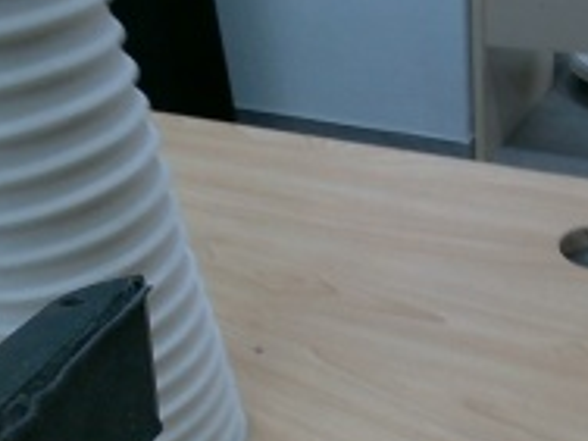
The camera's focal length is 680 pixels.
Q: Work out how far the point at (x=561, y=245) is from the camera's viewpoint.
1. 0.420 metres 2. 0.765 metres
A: 1
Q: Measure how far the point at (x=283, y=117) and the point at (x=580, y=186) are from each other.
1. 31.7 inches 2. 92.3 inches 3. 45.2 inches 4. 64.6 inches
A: 4
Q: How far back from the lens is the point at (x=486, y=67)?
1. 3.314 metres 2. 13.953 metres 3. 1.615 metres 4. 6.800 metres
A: 3
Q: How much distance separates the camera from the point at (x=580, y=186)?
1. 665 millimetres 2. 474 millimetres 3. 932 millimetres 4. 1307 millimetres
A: 2
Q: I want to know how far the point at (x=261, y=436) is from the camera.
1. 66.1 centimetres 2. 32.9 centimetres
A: 2
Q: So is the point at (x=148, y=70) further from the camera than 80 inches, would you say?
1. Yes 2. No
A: 2
